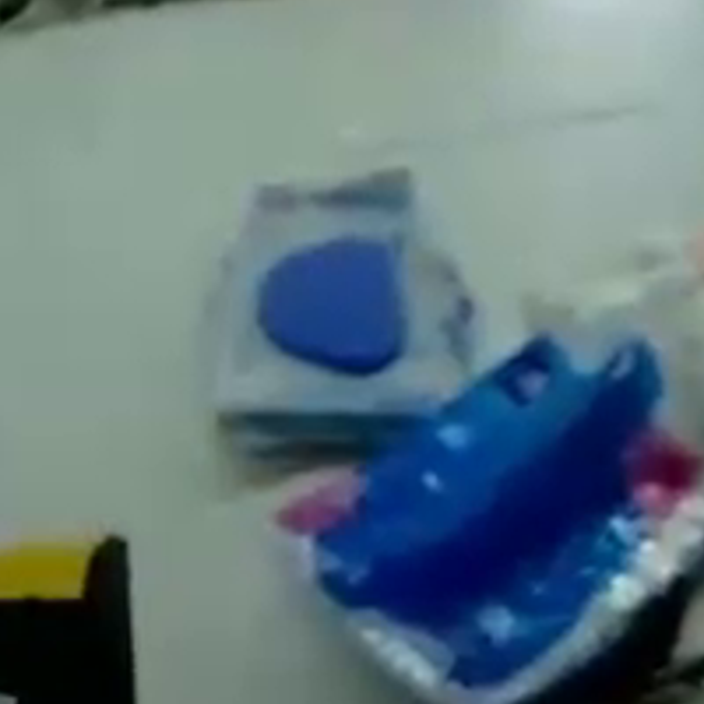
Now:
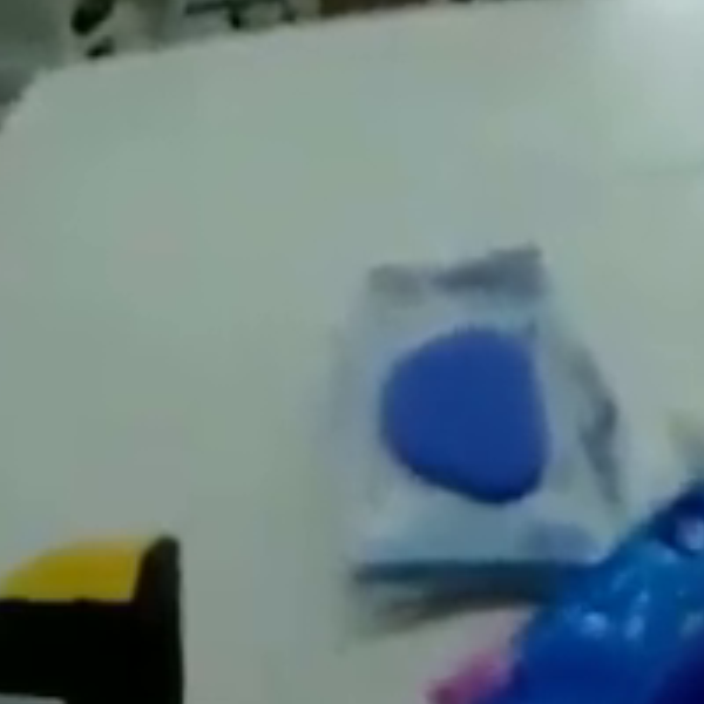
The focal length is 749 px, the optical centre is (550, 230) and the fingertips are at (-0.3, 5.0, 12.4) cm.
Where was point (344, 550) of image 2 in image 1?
[216, 415]
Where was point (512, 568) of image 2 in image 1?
[362, 418]
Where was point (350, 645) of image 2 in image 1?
[215, 493]
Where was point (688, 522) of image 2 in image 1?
[526, 375]
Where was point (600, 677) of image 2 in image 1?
[435, 501]
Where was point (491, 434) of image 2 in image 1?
[356, 320]
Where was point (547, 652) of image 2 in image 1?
[389, 482]
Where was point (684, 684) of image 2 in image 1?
[512, 506]
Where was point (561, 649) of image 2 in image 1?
[402, 479]
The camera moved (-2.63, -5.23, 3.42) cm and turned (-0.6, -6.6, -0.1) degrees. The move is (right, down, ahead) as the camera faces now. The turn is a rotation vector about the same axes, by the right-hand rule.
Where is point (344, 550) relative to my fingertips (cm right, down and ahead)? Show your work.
Same point in image 1: (216, 415)
Lens distortion: too large to triangulate
Depth by eye ≈ 27.9 cm
Right of the camera ≈ -8.4 cm
Down from the camera ≈ 13.1 cm
From the fingertips = (right, down, depth) - fingertips = (-8.4, 13.1, 27.9) - (-0.3, 5.0, 12.4) = (-8.1, 8.1, 15.5) cm
Between the fingers? no
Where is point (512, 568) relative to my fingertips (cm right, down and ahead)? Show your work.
Same point in image 1: (362, 418)
Lens distortion: too large to triangulate
Depth by eye ≈ 25.8 cm
Right of the camera ≈ -1.4 cm
Down from the camera ≈ 12.6 cm
From the fingertips = (right, down, depth) - fingertips = (-1.4, 12.6, 25.8) - (-0.3, 5.0, 12.4) = (-1.1, 7.6, 13.4) cm
Between the fingers? no
